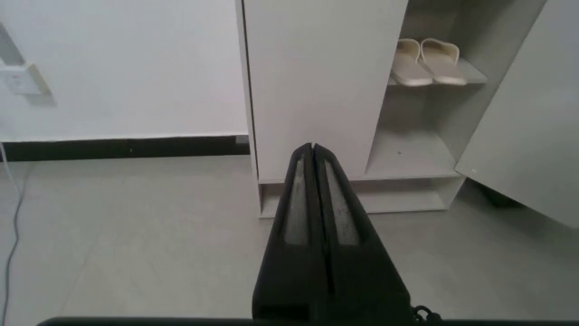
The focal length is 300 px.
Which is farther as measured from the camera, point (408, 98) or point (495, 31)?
point (408, 98)

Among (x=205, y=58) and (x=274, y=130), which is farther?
(x=205, y=58)

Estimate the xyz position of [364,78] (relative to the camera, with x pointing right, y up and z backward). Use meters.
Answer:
(0.130, 0.153, -0.518)

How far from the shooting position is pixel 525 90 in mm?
538

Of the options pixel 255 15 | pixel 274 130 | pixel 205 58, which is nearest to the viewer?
pixel 255 15

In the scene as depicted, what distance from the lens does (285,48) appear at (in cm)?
46.7

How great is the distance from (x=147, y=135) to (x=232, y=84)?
0.309m

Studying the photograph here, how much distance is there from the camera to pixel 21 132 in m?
0.857

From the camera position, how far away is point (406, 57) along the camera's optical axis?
2.126 ft

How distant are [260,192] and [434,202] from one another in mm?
476

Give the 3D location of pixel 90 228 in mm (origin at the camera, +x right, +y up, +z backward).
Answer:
(-510, -161, -758)

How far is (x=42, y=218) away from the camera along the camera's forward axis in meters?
0.780

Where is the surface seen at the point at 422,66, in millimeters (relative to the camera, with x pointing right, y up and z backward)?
(281, 210, -627)

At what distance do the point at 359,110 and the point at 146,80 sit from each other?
565 mm

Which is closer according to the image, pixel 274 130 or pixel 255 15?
pixel 255 15

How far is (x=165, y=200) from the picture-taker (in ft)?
2.677

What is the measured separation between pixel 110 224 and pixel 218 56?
514mm

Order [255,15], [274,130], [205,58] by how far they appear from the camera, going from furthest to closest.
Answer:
[205,58]
[274,130]
[255,15]

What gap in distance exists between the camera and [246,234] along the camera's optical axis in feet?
2.449

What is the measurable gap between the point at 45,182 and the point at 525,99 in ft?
3.939

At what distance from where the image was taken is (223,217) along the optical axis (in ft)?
2.562

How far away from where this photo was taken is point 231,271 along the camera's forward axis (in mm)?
682

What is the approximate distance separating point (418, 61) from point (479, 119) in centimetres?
18.4
